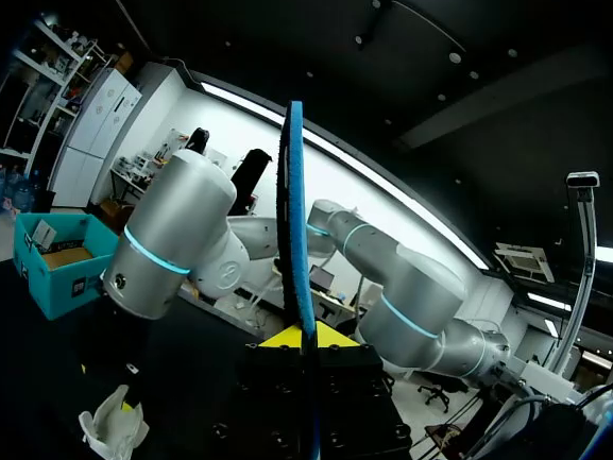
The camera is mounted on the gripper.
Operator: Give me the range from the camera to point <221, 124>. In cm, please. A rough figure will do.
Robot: The depth is 310 cm.
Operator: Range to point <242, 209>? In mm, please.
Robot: 2555 mm.
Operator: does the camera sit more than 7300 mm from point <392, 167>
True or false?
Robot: false
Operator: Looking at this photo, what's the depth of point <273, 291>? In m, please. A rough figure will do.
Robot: 3.09 m from the camera.
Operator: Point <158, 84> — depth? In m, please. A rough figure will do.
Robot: Around 2.33 m.
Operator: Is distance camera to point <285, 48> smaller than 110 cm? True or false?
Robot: false
